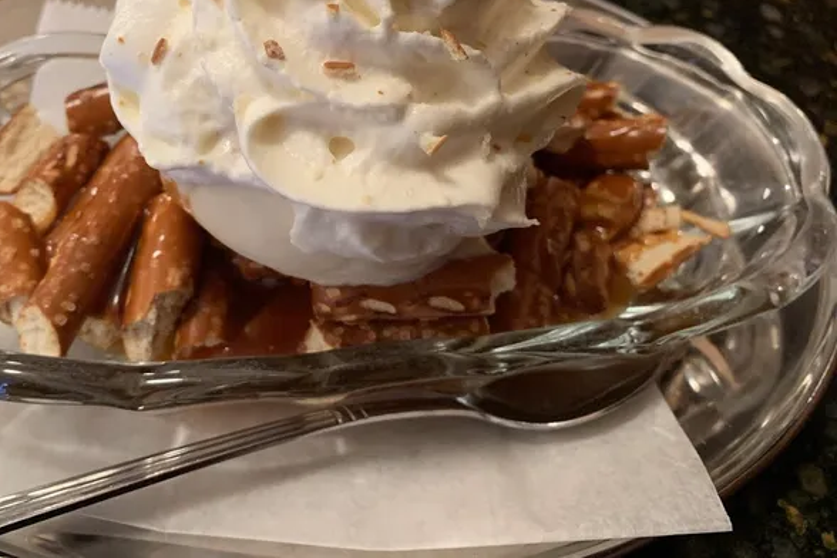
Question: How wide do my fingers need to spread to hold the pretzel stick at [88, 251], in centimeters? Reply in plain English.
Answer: Just about 1.4 cm.

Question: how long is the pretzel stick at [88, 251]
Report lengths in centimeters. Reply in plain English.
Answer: About 5.0 cm.

